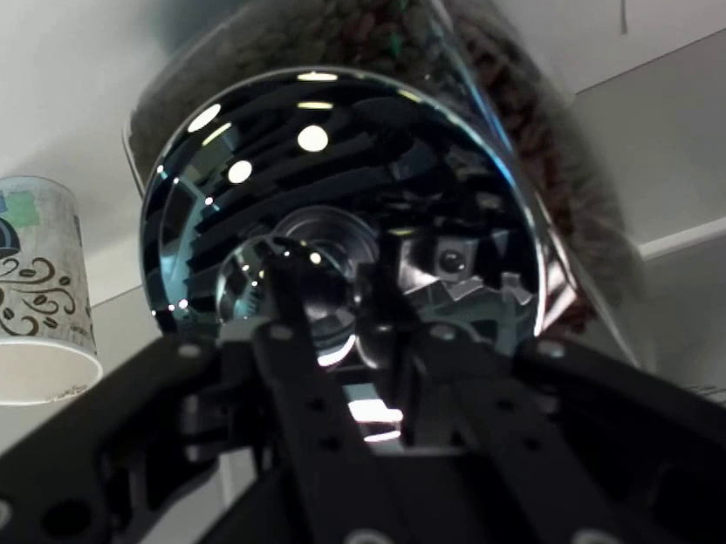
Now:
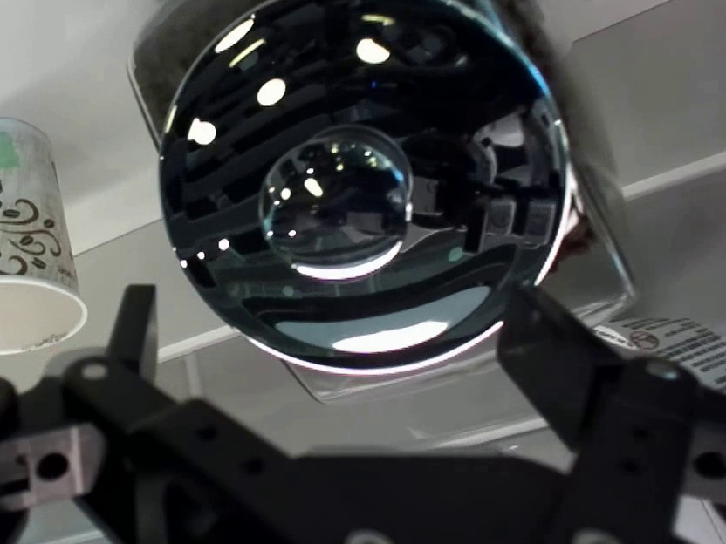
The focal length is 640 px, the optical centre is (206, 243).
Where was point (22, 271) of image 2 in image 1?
[33, 331]
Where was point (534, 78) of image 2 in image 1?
[497, 166]
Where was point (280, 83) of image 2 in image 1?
[246, 164]
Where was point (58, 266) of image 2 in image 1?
[71, 324]
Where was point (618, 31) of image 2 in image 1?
[664, 66]
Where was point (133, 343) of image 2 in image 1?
on the gripper
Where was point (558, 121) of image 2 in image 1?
[528, 204]
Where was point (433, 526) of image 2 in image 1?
on the gripper
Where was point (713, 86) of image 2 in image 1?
out of view
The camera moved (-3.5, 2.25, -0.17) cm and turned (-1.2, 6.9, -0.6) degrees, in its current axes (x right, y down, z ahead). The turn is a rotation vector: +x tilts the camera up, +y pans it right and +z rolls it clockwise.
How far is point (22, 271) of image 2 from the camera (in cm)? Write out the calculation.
In image 1: (33, 331)
Lens distortion: small
Corrected for the turn = (33, 331) rotated by (1.2, -6.9, 0.6) degrees = (-53, 318)
Shift in x = -53 − 22 = -75 px
Pixels from centre = -53 − 206 = -259 px
Depth = (focal length × move right − pixels from centre × move ahead) ÷ shift = (640 × (-3.5) − (-259) × (-0.17)) ÷ (-75) = (-2240 − 44.03) ÷ (-75) = -2284.03 ÷ (-75) = 30.5 cm
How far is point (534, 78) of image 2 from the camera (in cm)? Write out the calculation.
In image 1: (497, 166)
Lens distortion: small
Corrected for the turn = (497, 166) rotated by (1.2, -6.9, 0.6) degrees = (410, 159)
Shift in x = 410 − 534 = -124 px
Pixels from centre = 410 − 206 = 204 px
Depth = (focal length × move right − pixels from centre × move ahead) ÷ shift = (640 × (-3.5) − 204 × (-0.17)) ÷ (-124) = (-2240 − (-34.68)) ÷ (-124) = -2205.32 ÷ (-124) = 17.8 cm
